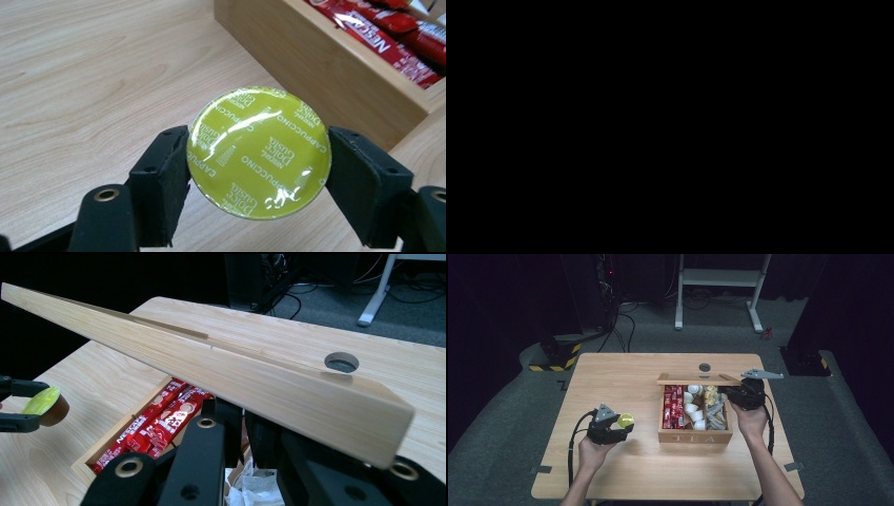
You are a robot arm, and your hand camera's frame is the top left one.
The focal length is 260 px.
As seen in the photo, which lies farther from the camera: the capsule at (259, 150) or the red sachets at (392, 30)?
The red sachets is deeper.
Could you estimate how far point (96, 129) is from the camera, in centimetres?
Looks like 21.8 cm.
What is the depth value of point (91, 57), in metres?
Around 0.266 m.
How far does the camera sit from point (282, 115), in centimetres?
9.0 cm.
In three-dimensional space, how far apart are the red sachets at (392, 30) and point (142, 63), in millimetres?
It's about 212 mm.
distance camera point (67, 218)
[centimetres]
Close to 17.8 cm.
